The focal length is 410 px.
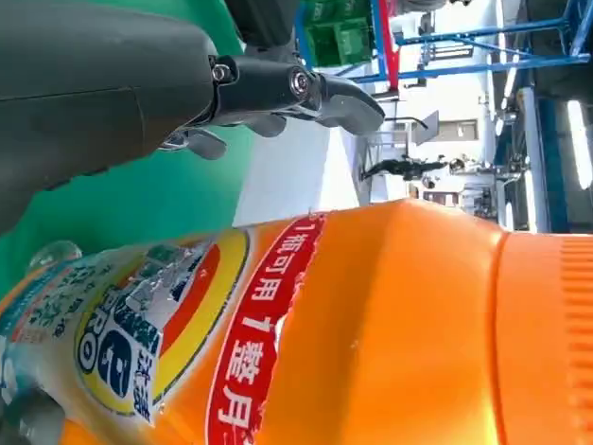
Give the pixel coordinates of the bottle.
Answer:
(391, 326)

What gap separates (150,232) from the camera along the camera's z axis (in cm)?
53.0

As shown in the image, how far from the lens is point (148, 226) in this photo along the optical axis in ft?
1.73

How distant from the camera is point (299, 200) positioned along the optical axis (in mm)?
1470

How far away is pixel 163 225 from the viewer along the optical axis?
556 mm
